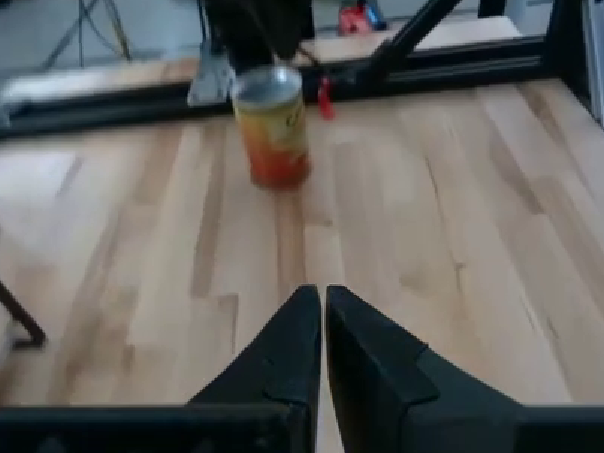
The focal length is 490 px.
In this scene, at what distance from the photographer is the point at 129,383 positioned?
0.349m

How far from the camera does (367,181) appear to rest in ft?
1.580

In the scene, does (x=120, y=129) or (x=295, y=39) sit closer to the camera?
(x=295, y=39)

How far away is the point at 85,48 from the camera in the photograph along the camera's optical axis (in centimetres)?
298.9

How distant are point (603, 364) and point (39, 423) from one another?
0.372 meters

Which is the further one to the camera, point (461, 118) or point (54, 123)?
point (54, 123)

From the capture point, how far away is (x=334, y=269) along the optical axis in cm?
40.7

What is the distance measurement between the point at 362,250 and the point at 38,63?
3.198 metres

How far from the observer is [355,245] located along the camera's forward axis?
0.423 m

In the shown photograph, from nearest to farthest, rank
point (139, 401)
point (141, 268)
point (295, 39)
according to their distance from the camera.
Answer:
point (139, 401) → point (295, 39) → point (141, 268)

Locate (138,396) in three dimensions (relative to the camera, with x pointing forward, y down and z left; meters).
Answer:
(0.341, 0.122, 0.118)

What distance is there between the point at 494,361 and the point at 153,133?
45.2cm

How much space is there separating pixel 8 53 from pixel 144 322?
137.30 inches

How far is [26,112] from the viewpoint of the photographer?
2.081ft

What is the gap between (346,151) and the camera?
52.1 centimetres

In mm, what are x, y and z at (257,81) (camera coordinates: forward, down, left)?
(445, -134, 41)

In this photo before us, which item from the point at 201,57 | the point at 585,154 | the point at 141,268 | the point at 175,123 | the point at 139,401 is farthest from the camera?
the point at 201,57

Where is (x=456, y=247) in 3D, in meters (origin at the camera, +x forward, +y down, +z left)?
(0.411, 0.017, -0.128)

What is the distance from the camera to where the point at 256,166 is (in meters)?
0.477

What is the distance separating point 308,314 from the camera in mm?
88

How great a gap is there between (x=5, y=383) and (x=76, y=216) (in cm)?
18.8

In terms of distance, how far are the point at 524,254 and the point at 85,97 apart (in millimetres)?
567

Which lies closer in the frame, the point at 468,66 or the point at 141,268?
the point at 141,268
